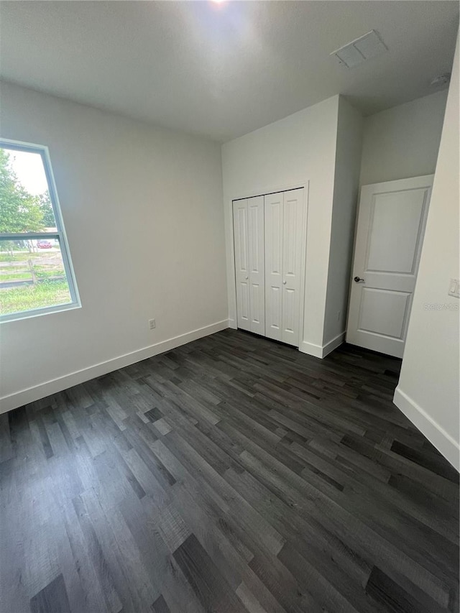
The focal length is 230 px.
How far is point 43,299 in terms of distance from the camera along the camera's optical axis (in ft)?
7.68

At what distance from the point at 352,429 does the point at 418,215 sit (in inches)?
89.2

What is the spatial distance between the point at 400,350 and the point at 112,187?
378cm

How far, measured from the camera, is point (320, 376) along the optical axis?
2535mm

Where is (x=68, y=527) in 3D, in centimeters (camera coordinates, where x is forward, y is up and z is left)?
(129, -122, 89)

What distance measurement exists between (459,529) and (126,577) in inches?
65.4

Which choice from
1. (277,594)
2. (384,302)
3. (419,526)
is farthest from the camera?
(384,302)

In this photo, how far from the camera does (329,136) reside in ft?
7.71

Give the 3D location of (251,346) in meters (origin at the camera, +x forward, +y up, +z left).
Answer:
(3.35, -0.57, -0.30)

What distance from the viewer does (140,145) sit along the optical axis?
104 inches

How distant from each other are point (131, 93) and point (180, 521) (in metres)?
3.26

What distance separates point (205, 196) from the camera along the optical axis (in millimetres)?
3340

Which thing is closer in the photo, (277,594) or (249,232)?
(277,594)

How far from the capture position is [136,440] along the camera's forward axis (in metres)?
1.83

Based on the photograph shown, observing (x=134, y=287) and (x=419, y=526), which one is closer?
(x=419, y=526)

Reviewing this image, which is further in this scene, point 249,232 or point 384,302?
point 249,232

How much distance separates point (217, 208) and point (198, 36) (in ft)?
6.66

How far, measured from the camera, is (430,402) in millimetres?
1716

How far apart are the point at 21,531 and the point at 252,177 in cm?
376

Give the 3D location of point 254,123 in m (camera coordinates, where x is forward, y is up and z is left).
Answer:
(2.74, 2.15, -0.28)

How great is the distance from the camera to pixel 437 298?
1.65 meters

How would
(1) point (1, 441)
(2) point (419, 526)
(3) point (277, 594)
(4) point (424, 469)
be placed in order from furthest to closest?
(1) point (1, 441) → (4) point (424, 469) → (2) point (419, 526) → (3) point (277, 594)

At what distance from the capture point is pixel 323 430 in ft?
5.99
